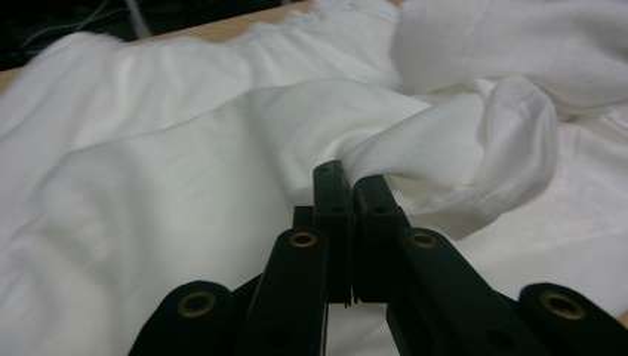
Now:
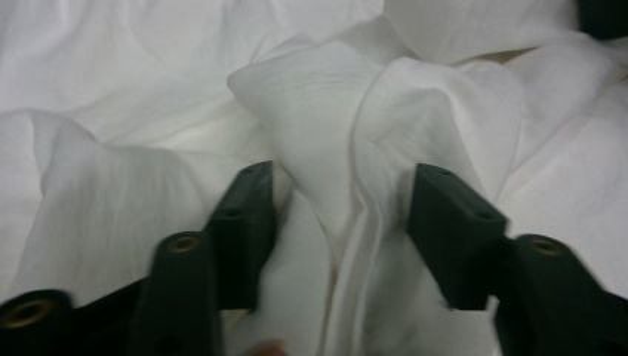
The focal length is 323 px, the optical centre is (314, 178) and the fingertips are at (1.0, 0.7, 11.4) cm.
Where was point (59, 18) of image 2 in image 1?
[119, 104]
